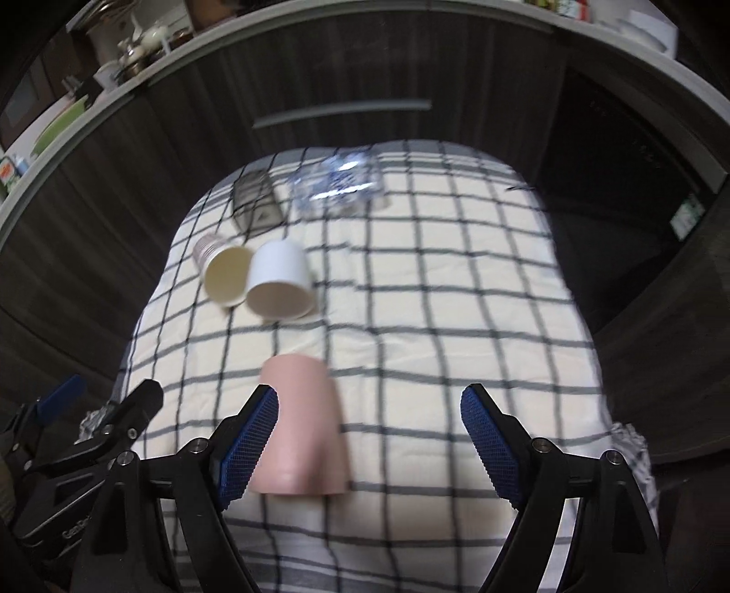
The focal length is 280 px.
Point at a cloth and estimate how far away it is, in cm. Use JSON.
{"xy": [442, 291], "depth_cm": 28.8}
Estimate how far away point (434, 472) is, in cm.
20.5
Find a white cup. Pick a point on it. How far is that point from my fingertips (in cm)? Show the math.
Where the fingertips would meet: at (371, 392), depth ~ 12.9 cm
White cup: at (279, 293), depth ~ 25.1 cm
Ahead = object depth - fingertip depth = 25.1 - 12.9 = 12.2 cm
Right of the fingertips ~ -8.3 cm
Down from the fingertips ~ -5.6 cm
Straight-line distance = sqrt(ahead**2 + right**2 + down**2) = sqrt(12.2**2 + (-8.3)**2 + (-5.6)**2) = 15.8 cm
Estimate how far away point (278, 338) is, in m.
0.28
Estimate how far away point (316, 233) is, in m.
0.35
